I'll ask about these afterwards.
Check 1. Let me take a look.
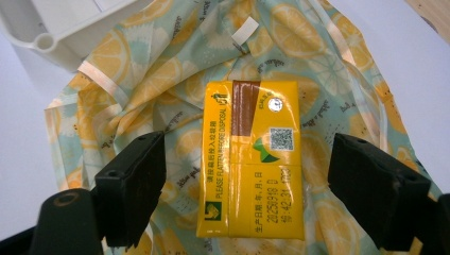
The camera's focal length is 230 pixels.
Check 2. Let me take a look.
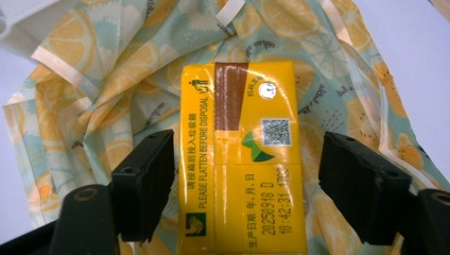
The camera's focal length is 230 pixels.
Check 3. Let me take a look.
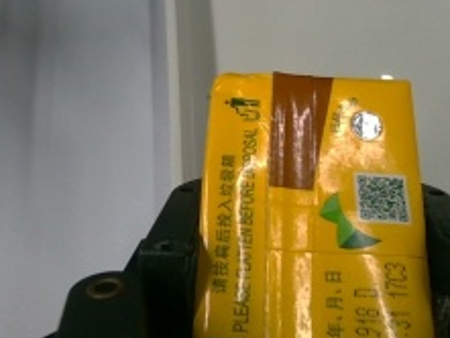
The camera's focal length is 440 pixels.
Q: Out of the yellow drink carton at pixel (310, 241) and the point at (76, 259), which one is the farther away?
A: the point at (76, 259)
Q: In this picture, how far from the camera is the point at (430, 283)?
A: 7.6 cm
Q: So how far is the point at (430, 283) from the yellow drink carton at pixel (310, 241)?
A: 2.3 cm
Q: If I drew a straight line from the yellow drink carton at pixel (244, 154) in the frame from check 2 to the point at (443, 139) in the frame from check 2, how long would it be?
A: 21.4 cm
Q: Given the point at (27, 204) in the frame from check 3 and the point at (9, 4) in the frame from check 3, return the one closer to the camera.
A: the point at (27, 204) in the frame from check 3
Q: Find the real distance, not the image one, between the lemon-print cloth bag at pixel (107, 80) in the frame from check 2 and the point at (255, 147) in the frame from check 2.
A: 10.6 cm
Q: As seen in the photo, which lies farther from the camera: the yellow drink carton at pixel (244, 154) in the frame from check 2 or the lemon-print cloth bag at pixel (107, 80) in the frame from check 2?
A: the lemon-print cloth bag
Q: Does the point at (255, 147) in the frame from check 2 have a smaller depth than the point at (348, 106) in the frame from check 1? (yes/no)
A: yes
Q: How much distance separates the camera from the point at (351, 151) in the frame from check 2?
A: 7.8 cm
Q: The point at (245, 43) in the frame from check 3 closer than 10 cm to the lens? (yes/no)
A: no
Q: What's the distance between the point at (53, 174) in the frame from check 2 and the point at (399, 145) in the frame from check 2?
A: 21.4 cm
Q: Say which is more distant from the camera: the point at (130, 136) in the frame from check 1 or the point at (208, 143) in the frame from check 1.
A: the point at (130, 136) in the frame from check 1
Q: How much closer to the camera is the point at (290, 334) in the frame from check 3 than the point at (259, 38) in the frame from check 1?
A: 10.9 cm
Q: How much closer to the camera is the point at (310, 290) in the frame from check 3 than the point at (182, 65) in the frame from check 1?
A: 9.0 cm
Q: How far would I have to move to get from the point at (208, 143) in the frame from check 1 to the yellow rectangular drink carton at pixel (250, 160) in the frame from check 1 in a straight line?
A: 1.8 cm
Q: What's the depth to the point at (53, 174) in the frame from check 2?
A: 11.5 cm
